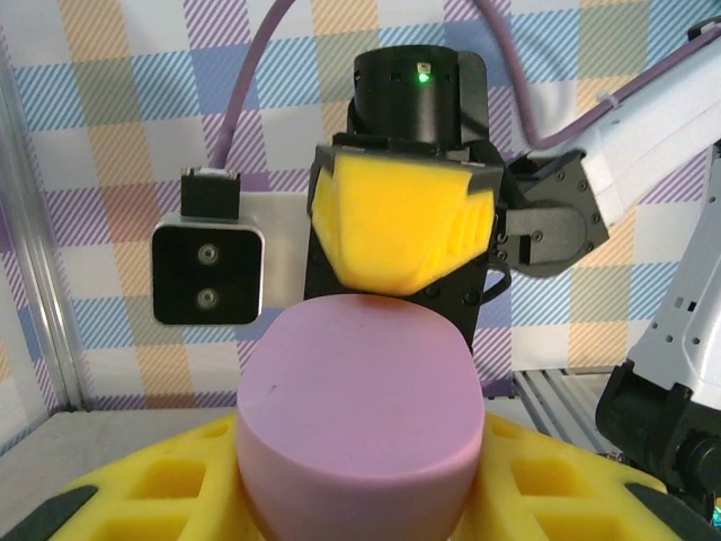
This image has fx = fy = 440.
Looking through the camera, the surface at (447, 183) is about 3.8 inches away.
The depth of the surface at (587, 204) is 9.9 inches.
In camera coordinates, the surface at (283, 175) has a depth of 25.7 inches.
